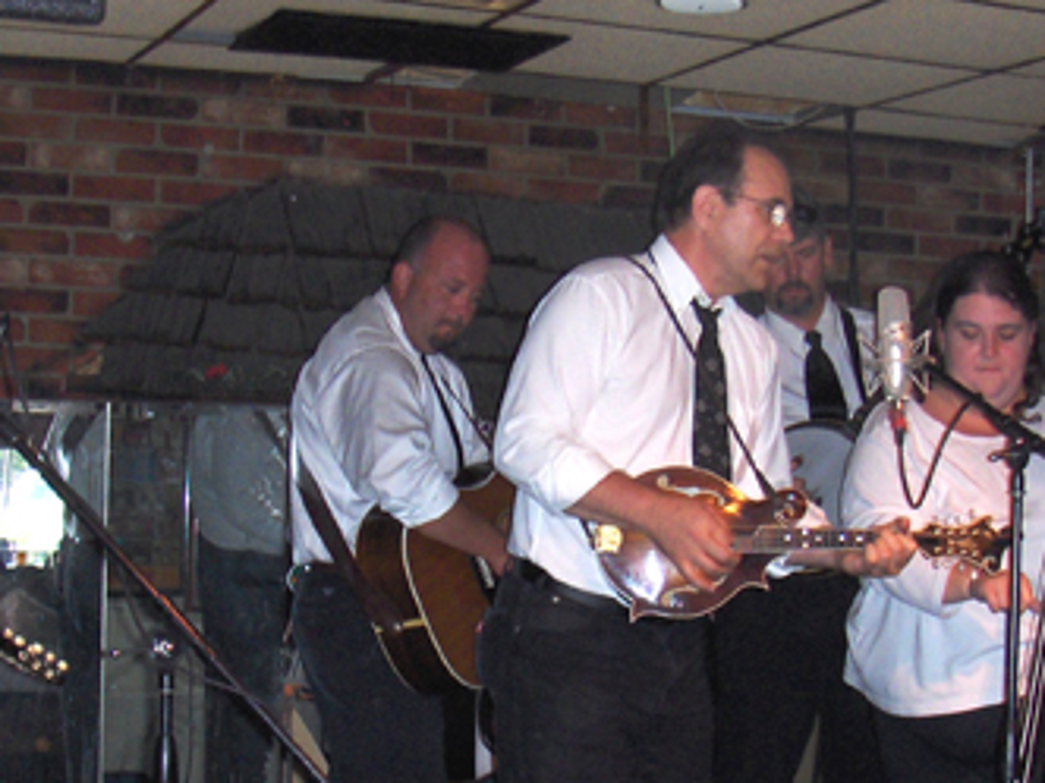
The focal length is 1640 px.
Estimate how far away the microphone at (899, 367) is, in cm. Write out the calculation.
Opposite edges: (898, 285), (898, 432)
True size across the view ~ 23.9 cm
Size in pixels = 432 - 285 = 147 px
Depth = focal length * true size / size in pixels = 1640 * 23.9 / 147 = 266.6 cm
